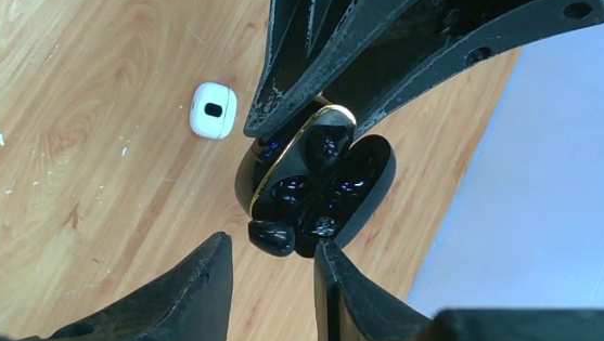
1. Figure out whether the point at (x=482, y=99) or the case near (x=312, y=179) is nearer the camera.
case near (x=312, y=179)
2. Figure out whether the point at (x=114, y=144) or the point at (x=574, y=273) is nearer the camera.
point at (x=114, y=144)
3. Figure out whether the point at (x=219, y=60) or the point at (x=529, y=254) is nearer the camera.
point at (x=219, y=60)
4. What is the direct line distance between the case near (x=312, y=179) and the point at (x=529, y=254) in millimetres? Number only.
578
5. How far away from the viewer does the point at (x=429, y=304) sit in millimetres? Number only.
698
